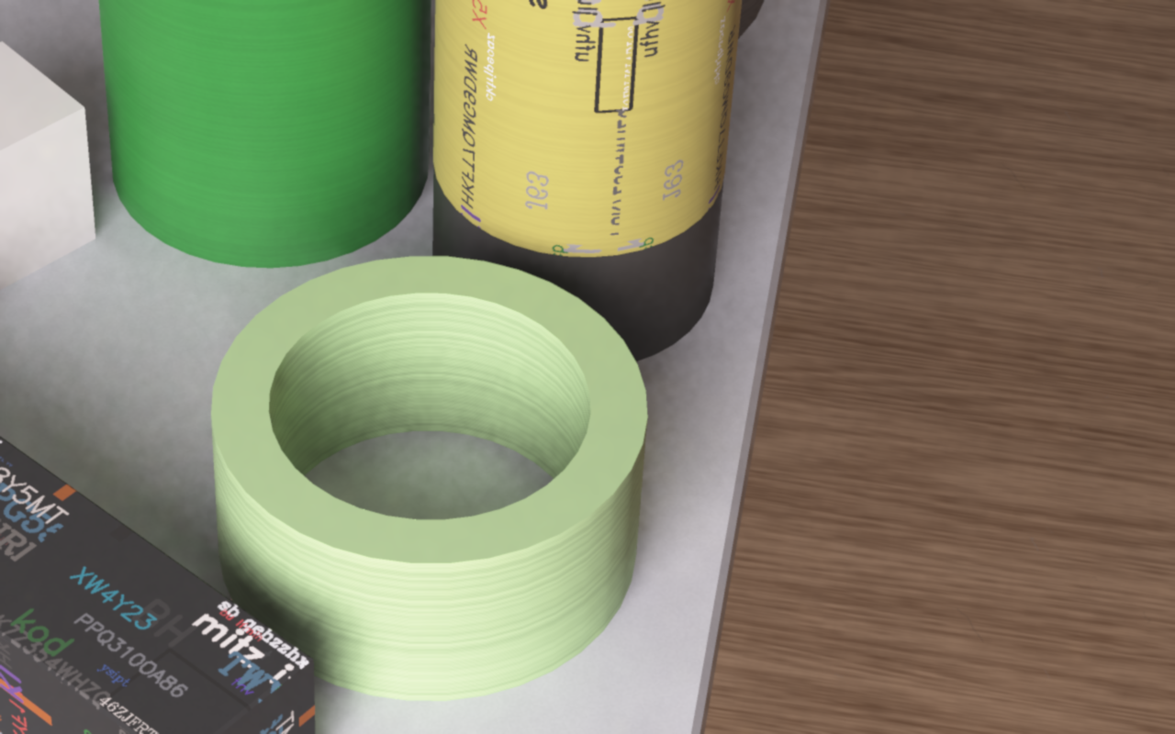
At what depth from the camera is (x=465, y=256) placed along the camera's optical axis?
0.820 metres

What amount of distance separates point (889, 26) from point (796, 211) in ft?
0.606

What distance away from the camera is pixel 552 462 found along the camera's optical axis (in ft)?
2.619

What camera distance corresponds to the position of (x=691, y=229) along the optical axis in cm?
81.4

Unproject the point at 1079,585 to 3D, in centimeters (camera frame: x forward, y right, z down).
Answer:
(160.2, 24.8, 11.0)

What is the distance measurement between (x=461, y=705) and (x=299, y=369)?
3.61 inches

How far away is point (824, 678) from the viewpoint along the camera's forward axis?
1550 mm

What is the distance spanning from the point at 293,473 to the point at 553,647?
75 millimetres

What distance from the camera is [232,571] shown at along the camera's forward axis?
758 millimetres

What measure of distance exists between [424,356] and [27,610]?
0.429 feet

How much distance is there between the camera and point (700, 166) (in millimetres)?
800

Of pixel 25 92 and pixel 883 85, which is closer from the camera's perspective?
pixel 25 92

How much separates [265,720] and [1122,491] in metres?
1.010

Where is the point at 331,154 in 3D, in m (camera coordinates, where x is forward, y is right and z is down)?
(0.831, -0.067, -0.056)

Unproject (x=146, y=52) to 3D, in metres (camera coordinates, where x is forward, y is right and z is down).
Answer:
(0.814, -0.113, -0.080)

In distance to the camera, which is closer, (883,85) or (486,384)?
(486,384)

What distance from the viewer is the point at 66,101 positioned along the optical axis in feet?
2.716

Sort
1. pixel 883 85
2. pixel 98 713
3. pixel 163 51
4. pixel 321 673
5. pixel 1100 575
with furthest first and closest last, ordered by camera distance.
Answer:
pixel 883 85
pixel 1100 575
pixel 163 51
pixel 321 673
pixel 98 713

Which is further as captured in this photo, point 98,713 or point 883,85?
point 883,85

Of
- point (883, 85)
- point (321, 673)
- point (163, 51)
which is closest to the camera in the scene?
point (321, 673)

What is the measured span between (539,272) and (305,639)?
0.121 m

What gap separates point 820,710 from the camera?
1.536 m

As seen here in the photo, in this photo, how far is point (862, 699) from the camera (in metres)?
1.542
